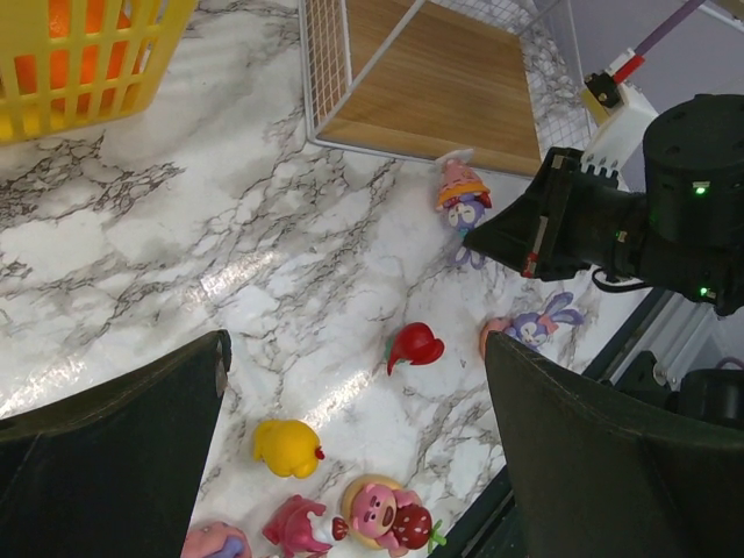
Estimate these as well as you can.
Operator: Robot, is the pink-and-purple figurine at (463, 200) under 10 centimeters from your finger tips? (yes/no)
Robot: no
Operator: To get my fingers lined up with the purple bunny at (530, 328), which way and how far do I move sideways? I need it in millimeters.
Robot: right 156 millimeters
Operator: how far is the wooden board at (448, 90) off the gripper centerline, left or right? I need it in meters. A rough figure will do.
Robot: right 0.09 meters
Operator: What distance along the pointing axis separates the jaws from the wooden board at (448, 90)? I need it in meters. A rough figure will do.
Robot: 0.39 meters
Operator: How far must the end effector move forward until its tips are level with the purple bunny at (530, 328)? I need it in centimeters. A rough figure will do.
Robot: 17 centimeters
